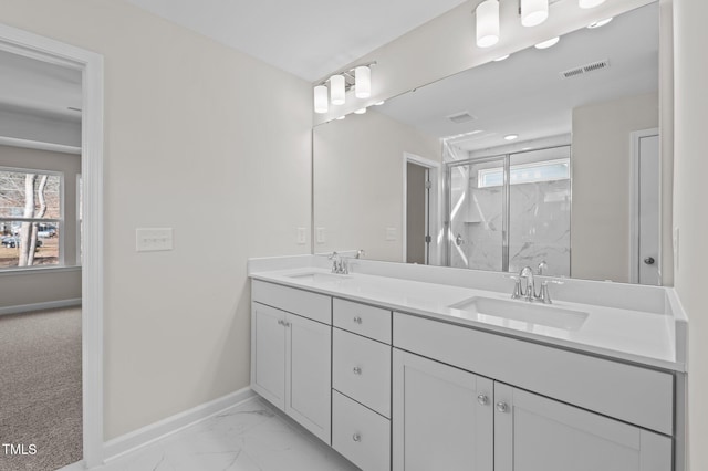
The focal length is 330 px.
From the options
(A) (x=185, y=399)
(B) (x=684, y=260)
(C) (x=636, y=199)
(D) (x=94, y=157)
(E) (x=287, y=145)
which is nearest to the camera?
(B) (x=684, y=260)

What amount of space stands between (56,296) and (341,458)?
5174 mm

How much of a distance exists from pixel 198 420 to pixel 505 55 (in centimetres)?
259

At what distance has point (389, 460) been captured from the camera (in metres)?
1.35

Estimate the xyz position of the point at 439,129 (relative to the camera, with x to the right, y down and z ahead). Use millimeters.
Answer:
(489, -603, 1900)

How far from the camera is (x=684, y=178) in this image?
2.58 ft

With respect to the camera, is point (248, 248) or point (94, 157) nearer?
point (94, 157)

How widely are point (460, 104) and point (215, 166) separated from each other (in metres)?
1.49

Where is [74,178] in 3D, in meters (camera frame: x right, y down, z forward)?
(-4.07, -0.83, 4.85)

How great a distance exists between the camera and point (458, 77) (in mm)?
1771

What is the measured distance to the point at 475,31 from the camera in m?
1.70

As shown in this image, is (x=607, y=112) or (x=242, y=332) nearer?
(x=607, y=112)

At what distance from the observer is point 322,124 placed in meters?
2.54

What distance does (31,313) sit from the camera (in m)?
4.40

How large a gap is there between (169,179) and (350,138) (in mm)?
1197

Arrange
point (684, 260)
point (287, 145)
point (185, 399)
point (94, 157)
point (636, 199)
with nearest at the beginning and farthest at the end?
point (684, 260), point (636, 199), point (94, 157), point (185, 399), point (287, 145)

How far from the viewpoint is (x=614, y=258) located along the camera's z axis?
133 cm

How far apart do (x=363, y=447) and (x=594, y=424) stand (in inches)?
36.8

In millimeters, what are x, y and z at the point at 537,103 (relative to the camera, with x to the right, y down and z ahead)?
(849, -613, 1544)

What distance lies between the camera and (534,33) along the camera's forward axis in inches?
59.0

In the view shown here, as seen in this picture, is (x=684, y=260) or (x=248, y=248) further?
(x=248, y=248)

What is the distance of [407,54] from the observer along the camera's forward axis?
2.01 metres

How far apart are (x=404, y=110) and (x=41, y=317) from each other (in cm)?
512
